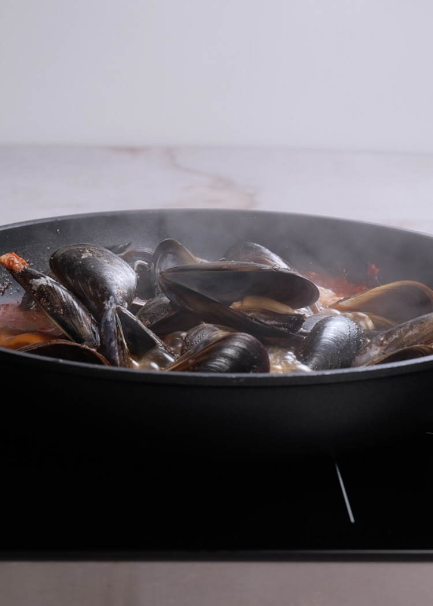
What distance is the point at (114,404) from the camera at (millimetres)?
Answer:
approx. 351 mm
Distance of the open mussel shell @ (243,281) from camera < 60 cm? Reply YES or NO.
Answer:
YES
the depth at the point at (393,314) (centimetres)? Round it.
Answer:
approx. 49 cm
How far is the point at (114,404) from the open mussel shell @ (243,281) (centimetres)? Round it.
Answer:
approx. 12 cm
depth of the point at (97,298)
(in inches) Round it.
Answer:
approx. 18 in
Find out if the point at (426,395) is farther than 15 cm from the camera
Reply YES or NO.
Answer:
YES
